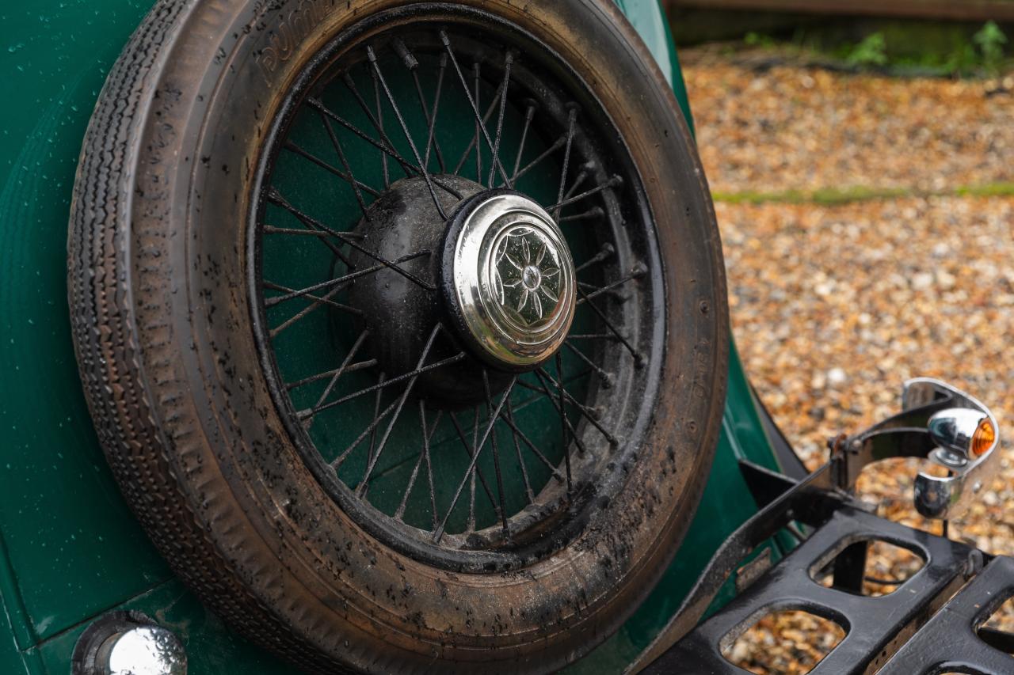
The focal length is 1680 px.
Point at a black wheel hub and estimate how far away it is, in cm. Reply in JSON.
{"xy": [473, 281], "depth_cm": 136.3}
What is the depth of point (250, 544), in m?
1.238
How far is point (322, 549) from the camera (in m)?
1.282
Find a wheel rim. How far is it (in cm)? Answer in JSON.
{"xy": [423, 396], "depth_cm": 146.3}
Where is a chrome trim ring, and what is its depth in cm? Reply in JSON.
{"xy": [513, 280], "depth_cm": 137.7}
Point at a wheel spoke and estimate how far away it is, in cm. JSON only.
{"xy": [405, 130], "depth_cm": 141.8}
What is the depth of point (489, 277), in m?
1.367
